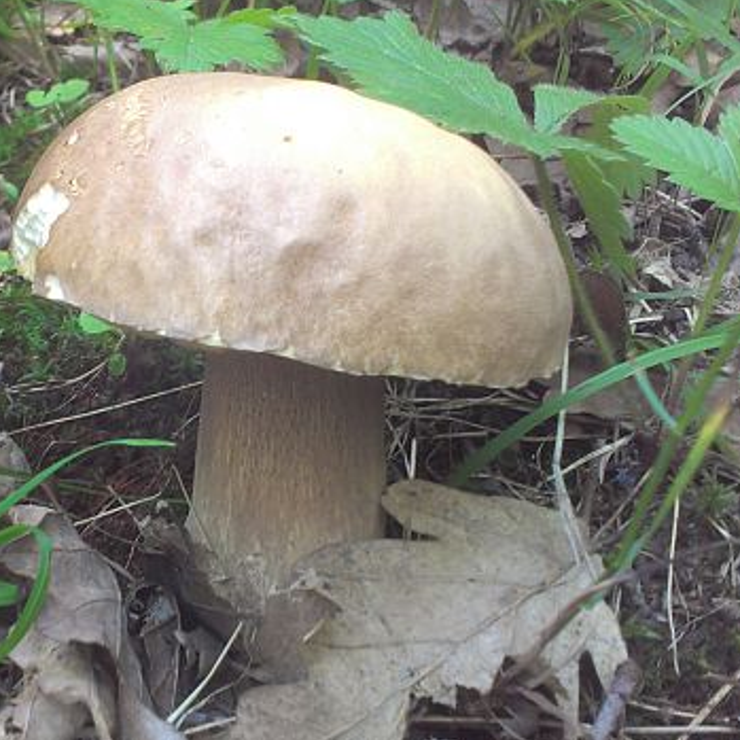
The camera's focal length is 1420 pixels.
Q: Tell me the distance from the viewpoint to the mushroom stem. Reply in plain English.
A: In this image, the depth of the mushroom stem is roughly 14.7 inches.
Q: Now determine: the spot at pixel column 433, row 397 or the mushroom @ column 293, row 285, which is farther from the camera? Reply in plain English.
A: Out of the spot at pixel column 433, row 397 and the mushroom @ column 293, row 285, the one further from the camera is the spot at pixel column 433, row 397.
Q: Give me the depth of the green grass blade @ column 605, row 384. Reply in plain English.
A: The z-distance from the camera to the green grass blade @ column 605, row 384 is 14.2 inches.
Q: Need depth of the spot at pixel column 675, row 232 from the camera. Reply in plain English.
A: The spot at pixel column 675, row 232 lies at roughly 18.9 inches from the camera.
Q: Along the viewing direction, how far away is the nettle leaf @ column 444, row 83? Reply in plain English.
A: The camera sees the nettle leaf @ column 444, row 83 at a depth of 13.9 inches.
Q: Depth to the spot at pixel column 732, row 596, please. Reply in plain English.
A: The depth at the spot at pixel column 732, row 596 is 14.6 inches.
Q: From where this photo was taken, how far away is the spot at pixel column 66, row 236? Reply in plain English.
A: Judging by eye, the spot at pixel column 66, row 236 is 13.1 inches from the camera.
